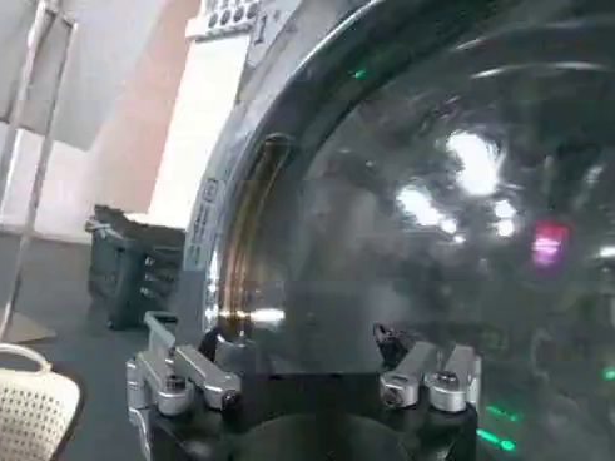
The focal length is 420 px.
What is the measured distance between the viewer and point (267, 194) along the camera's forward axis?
1.303 feet

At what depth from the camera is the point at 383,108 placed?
1.200ft

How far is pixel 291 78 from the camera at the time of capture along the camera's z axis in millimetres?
375

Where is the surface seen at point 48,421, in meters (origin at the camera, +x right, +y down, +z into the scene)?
(-0.453, 0.333, 0.683)

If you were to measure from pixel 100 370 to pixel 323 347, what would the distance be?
115.1 centimetres

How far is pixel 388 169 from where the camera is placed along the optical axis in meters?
0.368

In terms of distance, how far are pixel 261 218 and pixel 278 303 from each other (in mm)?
85

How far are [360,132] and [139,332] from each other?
1.573 m

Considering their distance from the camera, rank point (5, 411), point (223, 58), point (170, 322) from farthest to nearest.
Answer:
point (223, 58) > point (170, 322) > point (5, 411)

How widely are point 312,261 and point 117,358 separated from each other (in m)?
1.237

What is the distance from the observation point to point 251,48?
0.469 meters

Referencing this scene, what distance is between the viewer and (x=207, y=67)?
195.5 centimetres

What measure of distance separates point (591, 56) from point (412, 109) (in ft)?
0.399

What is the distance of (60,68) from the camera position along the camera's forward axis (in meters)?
1.311

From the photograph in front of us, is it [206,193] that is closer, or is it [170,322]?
[206,193]

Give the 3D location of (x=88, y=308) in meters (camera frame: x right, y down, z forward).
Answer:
(-0.983, 0.350, 1.786)

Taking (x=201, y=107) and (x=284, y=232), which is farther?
(x=201, y=107)

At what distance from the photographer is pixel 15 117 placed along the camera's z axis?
1204mm

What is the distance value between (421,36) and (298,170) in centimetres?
15.2

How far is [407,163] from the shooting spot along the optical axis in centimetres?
35.9

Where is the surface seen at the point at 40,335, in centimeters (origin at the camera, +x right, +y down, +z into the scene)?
(-91.7, 35.9, 135.2)

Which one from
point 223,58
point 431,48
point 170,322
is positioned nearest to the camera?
point 431,48

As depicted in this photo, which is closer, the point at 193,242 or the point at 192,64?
the point at 193,242
